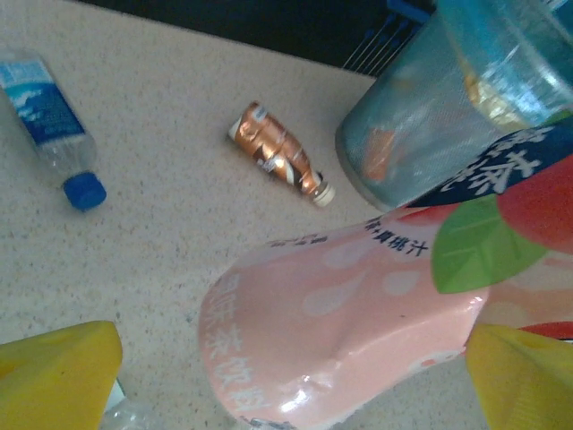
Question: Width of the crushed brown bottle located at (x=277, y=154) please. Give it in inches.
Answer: The physical width of the crushed brown bottle located at (x=277, y=154) comes out to 2.1 in.

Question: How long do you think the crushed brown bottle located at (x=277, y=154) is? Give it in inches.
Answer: The estimated length of the crushed brown bottle located at (x=277, y=154) is 6.5 in.

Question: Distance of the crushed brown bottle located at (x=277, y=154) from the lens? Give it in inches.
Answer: The crushed brown bottle located at (x=277, y=154) is at a depth of 17.4 in.

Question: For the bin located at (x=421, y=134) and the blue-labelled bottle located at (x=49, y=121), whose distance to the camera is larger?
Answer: Comparing the blue-labelled bottle located at (x=49, y=121) and the bin located at (x=421, y=134), the more distant object is the bin.

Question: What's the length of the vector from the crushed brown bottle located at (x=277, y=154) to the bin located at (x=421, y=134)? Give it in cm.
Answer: The distance of the crushed brown bottle located at (x=277, y=154) from the bin located at (x=421, y=134) is about 18.1 cm.

